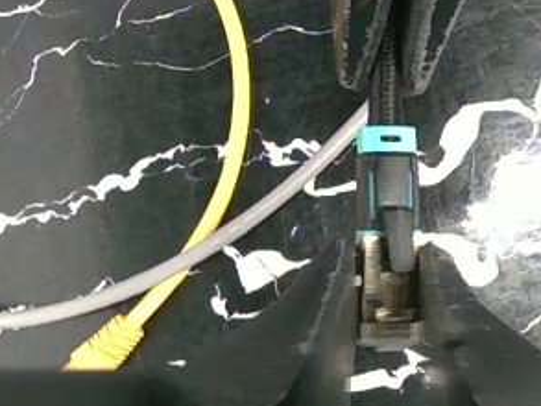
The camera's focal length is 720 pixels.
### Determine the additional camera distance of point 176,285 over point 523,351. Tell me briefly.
Close to 18 cm.

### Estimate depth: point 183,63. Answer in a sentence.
It's roughly 28 cm from the lens.

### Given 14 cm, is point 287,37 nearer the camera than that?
No.

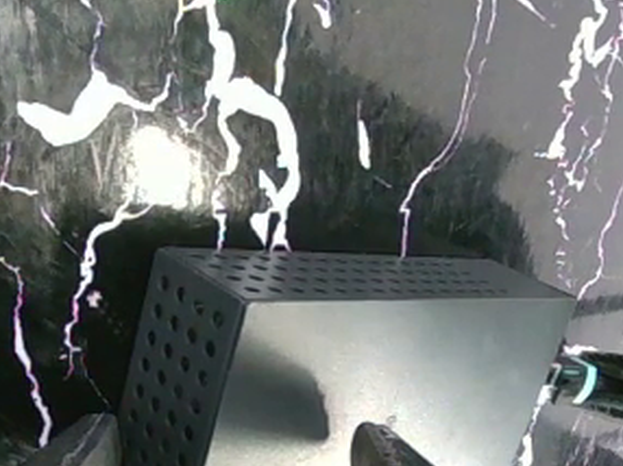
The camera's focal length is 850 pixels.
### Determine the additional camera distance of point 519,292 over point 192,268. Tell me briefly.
Close to 5 cm.

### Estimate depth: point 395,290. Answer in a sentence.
It's roughly 15 cm from the lens.

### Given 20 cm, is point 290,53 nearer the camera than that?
Yes.

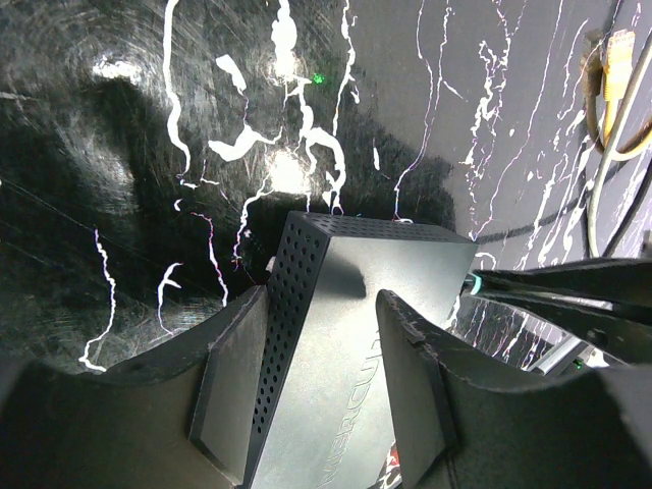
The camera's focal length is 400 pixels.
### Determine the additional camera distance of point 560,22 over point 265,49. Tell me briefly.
Close to 9 cm.

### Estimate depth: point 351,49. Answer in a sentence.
It's roughly 13 cm from the lens.

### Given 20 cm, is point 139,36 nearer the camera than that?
Yes.

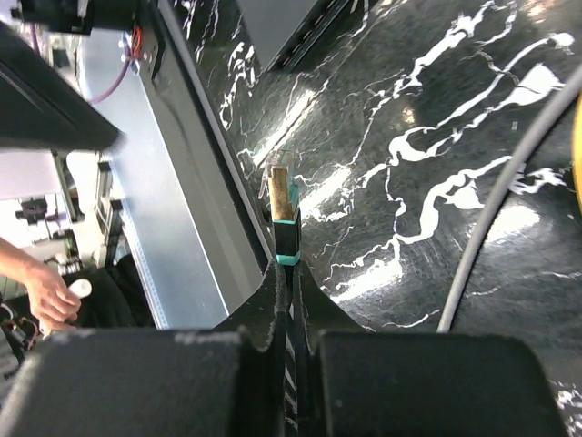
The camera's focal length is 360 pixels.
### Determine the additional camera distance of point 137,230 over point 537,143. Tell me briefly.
Close to 62 cm.

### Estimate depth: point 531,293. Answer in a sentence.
It's roughly 18 cm from the lens.

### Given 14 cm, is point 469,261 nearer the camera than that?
No.

